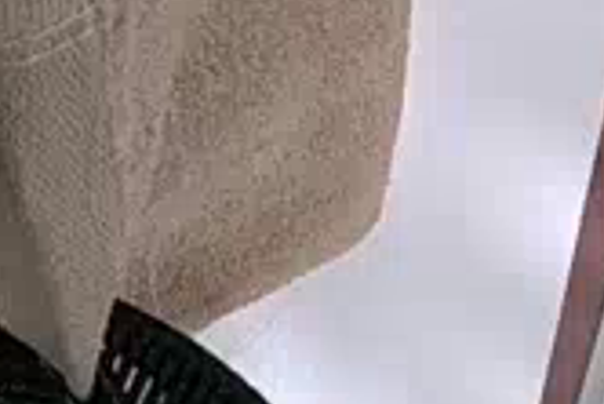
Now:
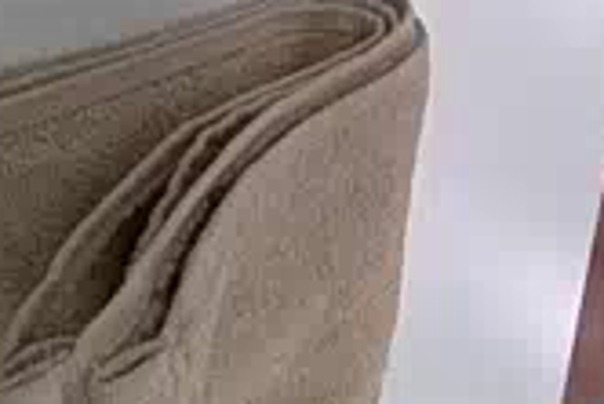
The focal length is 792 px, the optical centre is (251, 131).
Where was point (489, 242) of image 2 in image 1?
[503, 57]
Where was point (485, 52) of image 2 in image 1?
out of view
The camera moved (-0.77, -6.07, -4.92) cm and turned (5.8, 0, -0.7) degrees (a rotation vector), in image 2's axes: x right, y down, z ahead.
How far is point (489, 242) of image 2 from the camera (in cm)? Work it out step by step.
Same point in image 1: (503, 57)
Lens distortion: small
Without the rotation = (503, 57) rotated by (-5.8, 0, 0.7) degrees = (502, 140)
Parallax in y = 140 - 242 = -102 px
Pixels from centre = 140 - 131 = 9 px
Depth = (focal length * move down - pixels from centre * move ahead) / parallax = (792 * (-6.07) - 9 * (-4.92)) / (-102) = (-4807.44 - (-44.28)) / (-102) = -4763.16 / (-102) = 46.7 cm
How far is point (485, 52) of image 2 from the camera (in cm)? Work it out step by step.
Same point in image 1: out of view, so can't triangulate
Depth by eye ~ 39.0 cm
